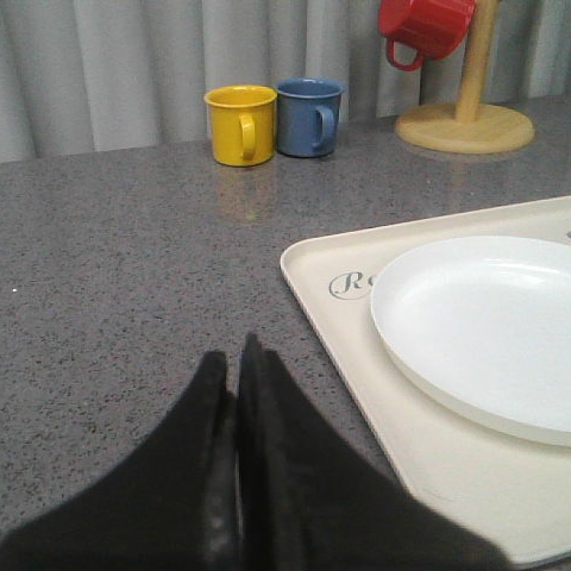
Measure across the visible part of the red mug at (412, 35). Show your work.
True span: about 7.5 cm
Endpoints: (384, 35), (463, 35)
Span in the image = 463 - 384 = 79 px
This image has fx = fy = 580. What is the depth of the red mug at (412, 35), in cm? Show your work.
Depth = focal length * true span / span in the image = 580 * 7.5 / 79 = 55.1 cm
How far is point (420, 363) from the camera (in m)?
0.336
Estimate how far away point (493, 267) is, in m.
0.412
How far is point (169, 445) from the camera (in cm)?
8.1
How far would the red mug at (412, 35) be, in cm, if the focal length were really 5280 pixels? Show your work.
Depth = focal length * true span / span in the image = 5280 * 7.5 / 79 = 501.3 cm
